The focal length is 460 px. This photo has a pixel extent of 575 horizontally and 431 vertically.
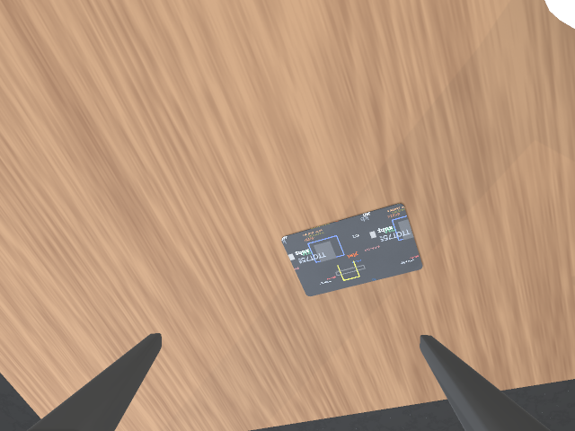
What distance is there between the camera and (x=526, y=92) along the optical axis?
25.4 centimetres

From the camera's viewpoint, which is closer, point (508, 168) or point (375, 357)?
point (508, 168)

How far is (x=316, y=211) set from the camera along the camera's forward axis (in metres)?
0.304

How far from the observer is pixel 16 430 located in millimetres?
1929

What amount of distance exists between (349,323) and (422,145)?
14.8 centimetres

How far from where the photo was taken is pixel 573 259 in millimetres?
300

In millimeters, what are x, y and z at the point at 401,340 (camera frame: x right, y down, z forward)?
(87, 96, 349)

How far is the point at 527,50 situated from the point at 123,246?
11.31 inches

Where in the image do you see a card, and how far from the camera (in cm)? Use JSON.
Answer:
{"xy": [353, 250], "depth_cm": 31.5}

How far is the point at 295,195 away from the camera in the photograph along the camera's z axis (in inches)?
11.82

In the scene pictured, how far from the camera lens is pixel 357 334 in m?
0.351

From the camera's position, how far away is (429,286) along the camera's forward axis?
1.059 feet

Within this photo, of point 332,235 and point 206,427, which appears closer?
point 332,235

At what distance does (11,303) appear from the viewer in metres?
0.376

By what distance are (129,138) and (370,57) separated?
0.158m

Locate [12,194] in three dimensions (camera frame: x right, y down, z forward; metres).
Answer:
(-0.196, -0.015, 0.324)

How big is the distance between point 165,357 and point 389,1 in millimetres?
316

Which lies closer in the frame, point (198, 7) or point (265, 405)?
point (198, 7)
